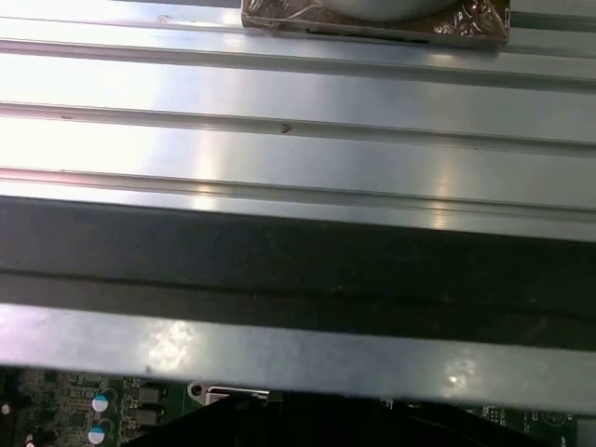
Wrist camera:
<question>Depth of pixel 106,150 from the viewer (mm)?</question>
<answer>That's 217 millimeters.</answer>
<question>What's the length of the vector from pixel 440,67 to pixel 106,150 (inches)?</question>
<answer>~8.2 inches</answer>
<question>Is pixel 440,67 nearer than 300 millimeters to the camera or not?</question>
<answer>yes</answer>
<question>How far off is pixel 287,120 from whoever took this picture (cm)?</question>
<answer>Pixel 287,120 sits about 22.1 centimeters away.</answer>
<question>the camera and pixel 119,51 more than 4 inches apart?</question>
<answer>yes</answer>
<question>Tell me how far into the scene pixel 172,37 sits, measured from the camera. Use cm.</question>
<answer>22.7 centimeters from the camera.</answer>
